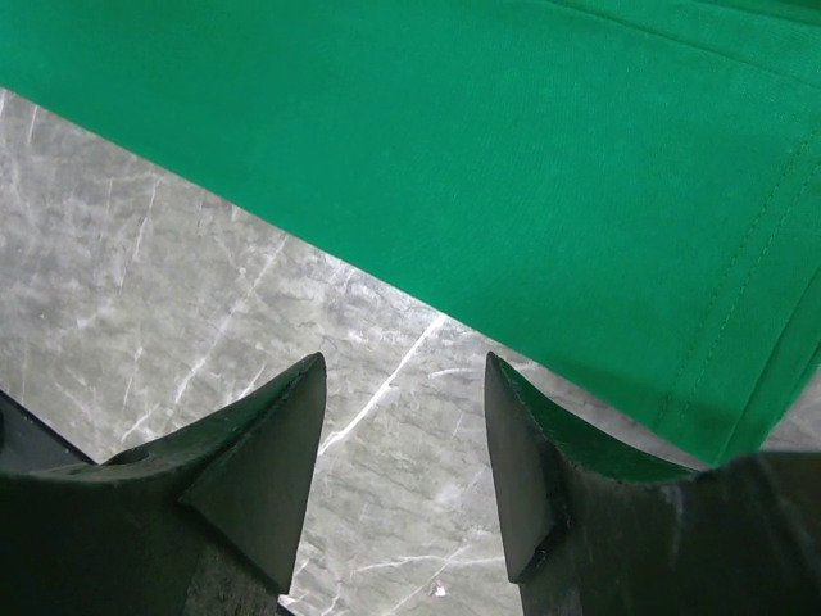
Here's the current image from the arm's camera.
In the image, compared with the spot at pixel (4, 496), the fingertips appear higher.
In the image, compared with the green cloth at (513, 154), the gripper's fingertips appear lower.
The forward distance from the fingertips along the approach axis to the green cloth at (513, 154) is 7 centimetres.
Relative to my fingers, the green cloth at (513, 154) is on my right.
